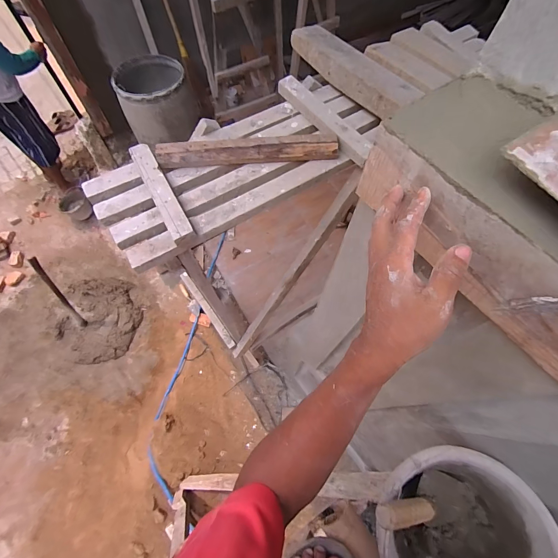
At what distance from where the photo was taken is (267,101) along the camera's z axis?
2261 mm

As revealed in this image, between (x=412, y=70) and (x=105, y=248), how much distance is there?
2.165 metres

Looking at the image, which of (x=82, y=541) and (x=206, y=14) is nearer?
(x=82, y=541)

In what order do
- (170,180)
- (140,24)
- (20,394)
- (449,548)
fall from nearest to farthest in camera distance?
1. (449,548)
2. (170,180)
3. (20,394)
4. (140,24)

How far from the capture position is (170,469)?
154.5 cm

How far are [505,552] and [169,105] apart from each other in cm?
227.4

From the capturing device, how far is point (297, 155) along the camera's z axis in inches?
32.74

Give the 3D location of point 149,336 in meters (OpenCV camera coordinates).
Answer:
(-0.901, 0.399, 2.125)

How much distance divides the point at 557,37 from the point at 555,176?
0.391 feet

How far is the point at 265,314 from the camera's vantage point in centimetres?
124.3

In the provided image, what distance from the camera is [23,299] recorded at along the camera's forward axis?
7.064 feet

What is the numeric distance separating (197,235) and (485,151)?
61.4cm

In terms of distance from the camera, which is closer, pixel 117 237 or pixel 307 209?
pixel 117 237

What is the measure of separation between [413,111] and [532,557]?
2.131ft

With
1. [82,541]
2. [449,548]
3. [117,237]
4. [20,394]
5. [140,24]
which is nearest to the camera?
[449,548]

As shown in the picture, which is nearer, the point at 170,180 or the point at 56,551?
the point at 170,180

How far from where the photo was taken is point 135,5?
76.91 inches

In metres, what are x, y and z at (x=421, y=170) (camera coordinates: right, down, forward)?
(0.130, -0.099, 0.277)

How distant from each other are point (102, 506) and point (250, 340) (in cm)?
125.9

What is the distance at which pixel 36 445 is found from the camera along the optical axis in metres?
1.808

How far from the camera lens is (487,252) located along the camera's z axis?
0.881ft

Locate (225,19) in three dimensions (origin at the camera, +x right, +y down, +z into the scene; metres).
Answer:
(-0.381, -1.851, 2.173)

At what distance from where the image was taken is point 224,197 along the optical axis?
83.2 cm
